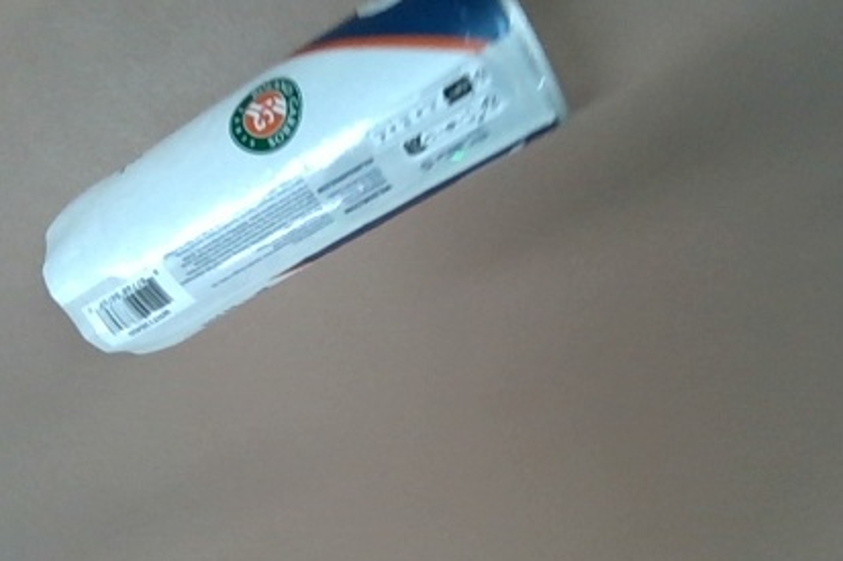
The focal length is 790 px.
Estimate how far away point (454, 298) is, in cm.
37.1
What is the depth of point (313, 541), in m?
0.435
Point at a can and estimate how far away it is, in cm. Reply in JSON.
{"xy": [433, 82], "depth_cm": 26.7}
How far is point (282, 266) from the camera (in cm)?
31.2
